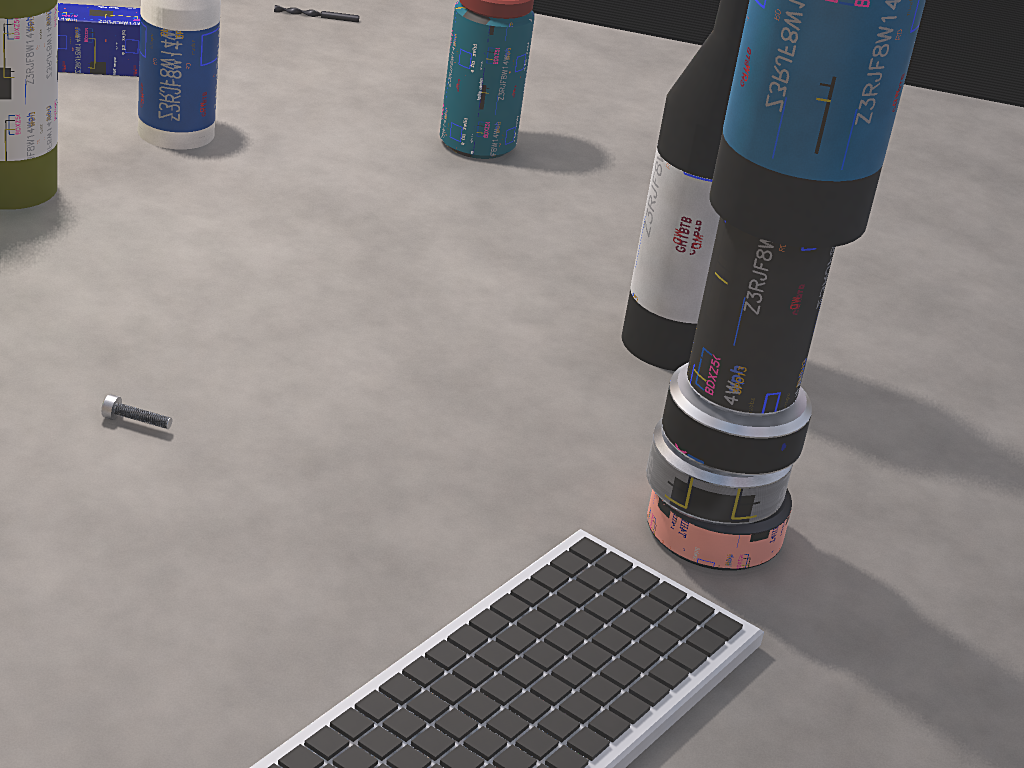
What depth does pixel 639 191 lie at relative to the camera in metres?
1.55

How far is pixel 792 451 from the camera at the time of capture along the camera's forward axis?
3.587 ft

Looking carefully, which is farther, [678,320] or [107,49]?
[107,49]

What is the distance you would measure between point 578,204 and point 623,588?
512 millimetres

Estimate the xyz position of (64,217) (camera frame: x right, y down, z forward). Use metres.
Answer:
(-0.331, -0.123, 1.389)

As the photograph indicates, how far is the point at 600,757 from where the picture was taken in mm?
961

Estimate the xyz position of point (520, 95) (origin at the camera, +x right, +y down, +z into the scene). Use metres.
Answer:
(0.007, -0.237, 1.546)

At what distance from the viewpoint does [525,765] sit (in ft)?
3.10

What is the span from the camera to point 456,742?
957mm

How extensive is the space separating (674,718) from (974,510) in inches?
12.52

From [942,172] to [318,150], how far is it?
55.3 cm

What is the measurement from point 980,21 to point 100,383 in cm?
293.9

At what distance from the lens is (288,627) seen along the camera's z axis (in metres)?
1.04

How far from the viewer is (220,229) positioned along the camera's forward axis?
1.41 metres

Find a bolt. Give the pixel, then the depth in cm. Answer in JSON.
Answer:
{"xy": [130, 412], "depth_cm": 117.3}

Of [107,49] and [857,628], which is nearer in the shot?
[857,628]

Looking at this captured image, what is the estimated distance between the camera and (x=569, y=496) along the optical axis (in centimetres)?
117.5

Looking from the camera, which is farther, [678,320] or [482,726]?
[678,320]
